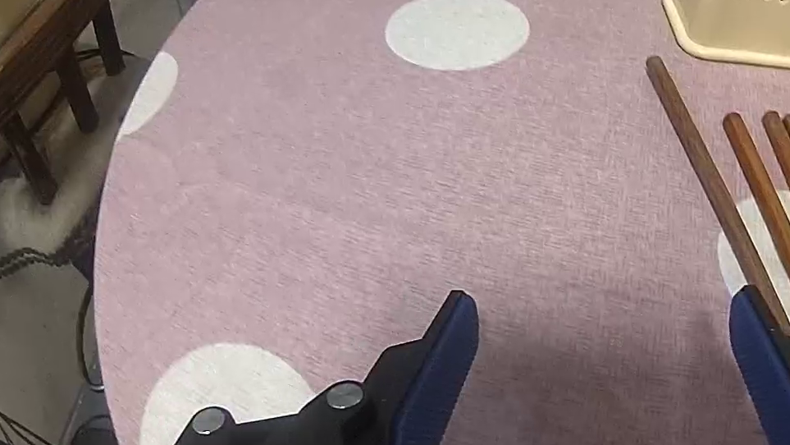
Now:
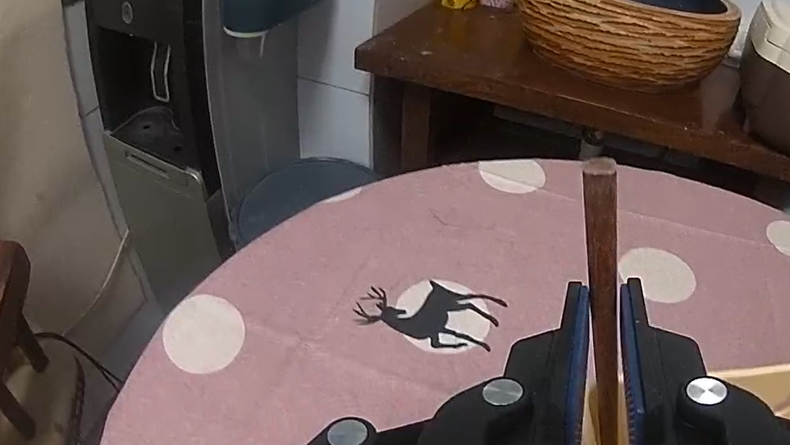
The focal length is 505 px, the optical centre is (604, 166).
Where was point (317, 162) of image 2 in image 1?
out of view
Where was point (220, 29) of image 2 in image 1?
out of view
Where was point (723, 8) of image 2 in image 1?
out of view
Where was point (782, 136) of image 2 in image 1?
out of view
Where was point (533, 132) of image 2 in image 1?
out of view
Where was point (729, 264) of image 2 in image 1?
out of view
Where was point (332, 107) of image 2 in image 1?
out of view
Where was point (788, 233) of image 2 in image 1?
out of view
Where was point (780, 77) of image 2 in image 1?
out of view
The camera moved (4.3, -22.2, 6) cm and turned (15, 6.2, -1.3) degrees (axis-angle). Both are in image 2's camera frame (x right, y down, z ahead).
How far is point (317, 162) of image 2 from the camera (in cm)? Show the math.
In image 1: out of view, so can't triangulate
Depth by eye ≈ 83.6 cm
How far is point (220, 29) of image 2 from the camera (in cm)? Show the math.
In image 1: out of view, so can't triangulate
Depth by eye ≈ 53.5 cm
